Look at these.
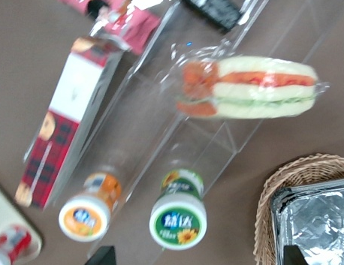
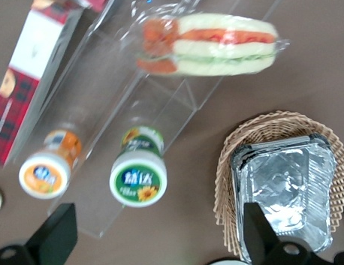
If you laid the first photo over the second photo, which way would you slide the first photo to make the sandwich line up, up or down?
Up
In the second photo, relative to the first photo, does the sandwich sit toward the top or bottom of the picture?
Top
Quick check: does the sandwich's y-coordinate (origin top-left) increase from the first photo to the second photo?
No
